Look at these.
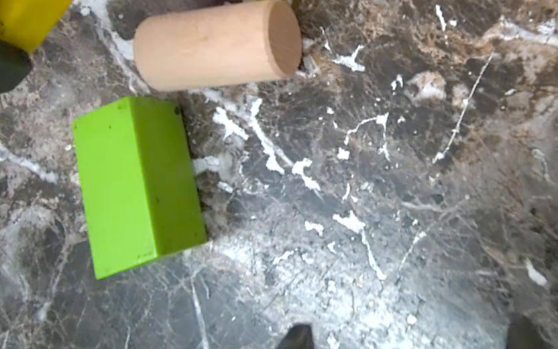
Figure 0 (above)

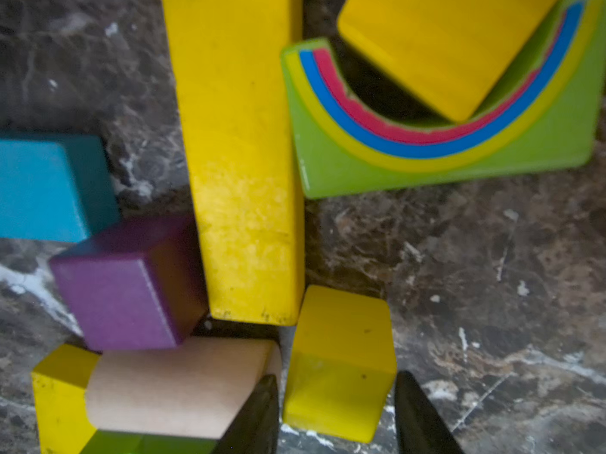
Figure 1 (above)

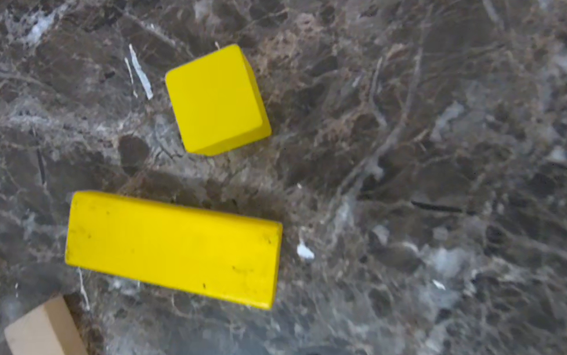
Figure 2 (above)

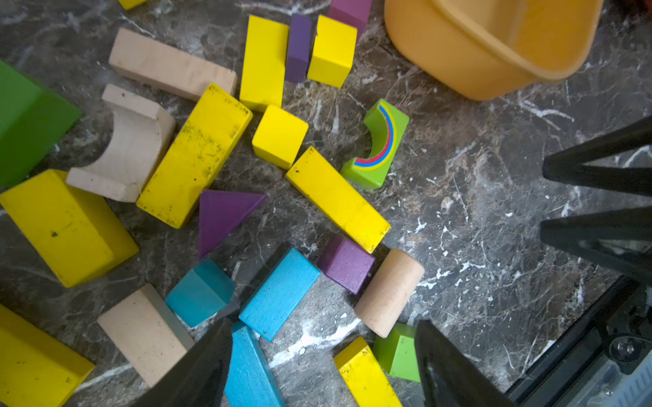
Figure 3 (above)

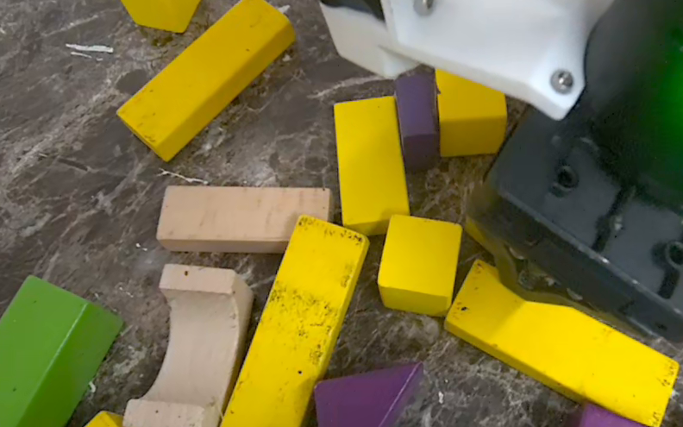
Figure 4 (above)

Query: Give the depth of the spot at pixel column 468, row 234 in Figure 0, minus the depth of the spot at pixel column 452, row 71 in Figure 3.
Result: -2.7 centimetres
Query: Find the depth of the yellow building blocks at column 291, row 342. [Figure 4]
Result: around 23.2 centimetres
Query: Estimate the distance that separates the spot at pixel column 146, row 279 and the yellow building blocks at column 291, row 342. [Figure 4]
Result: around 8.3 centimetres
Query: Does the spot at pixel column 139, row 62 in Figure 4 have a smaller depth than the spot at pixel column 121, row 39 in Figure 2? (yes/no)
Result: no
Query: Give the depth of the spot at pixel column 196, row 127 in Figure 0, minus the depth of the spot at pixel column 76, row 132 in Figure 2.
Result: 5.1 centimetres
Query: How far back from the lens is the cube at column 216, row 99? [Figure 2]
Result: around 13.6 centimetres
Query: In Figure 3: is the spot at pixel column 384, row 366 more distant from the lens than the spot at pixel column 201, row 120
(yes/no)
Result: yes
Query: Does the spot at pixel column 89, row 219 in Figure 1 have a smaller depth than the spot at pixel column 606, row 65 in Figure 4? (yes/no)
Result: yes
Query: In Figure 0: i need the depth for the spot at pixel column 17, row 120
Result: around 27.3 centimetres
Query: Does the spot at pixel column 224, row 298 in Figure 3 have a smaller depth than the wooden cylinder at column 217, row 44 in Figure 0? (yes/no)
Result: yes
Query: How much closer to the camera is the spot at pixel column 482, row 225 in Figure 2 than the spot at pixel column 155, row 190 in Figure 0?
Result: 3.9 centimetres
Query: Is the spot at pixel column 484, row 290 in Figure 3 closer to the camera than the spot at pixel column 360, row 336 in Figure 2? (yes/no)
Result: no
